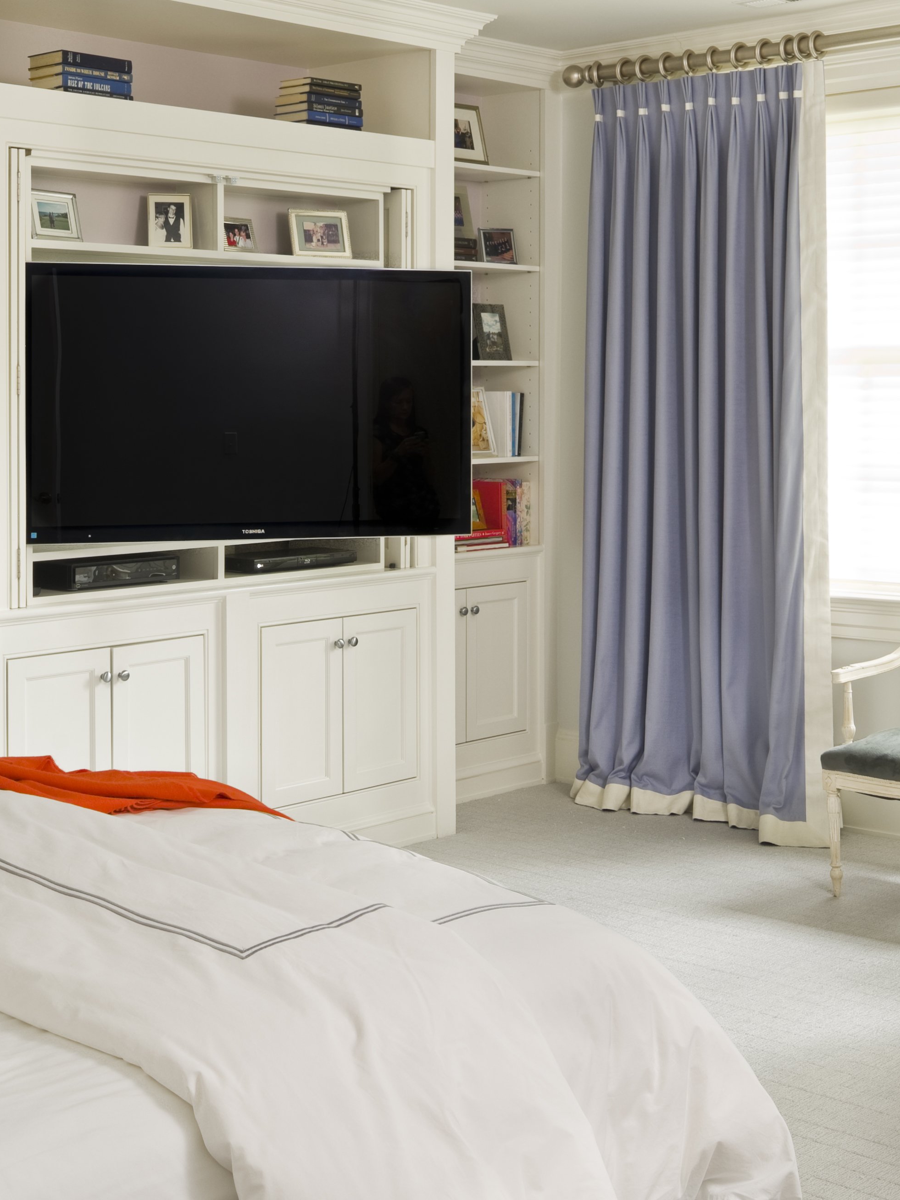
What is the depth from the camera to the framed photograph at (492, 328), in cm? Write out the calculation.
Edges: (492, 304), (492, 360)
Physical span parallel to the image plane ≈ 19.4 cm
Span in the image = 360 - 304 = 56 px
Focal length ≈ 1540 px
Distance from the camera = focal length × physical span / span in the image = 1540 × 19.4 / 56 = 533.5 cm
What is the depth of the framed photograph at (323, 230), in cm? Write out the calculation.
Edges: (290, 233), (349, 233)
Physical span parallel to the image plane ≈ 17.4 cm
Span in the image = 349 - 290 = 59 px
Distance from the camera = focal length × physical span / span in the image = 1540 × 17.4 / 59 = 454.2 cm
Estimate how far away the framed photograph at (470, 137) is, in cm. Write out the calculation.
Edges: (471, 106), (472, 161)
Physical span parallel to the image plane ≈ 18.7 cm
Span in the image = √((472 - 471)² + (161 - 106)²) = 55 px
Distance from the camera = focal length × physical span / span in the image = 1540 × 18.7 / 55 = 523.6 cm
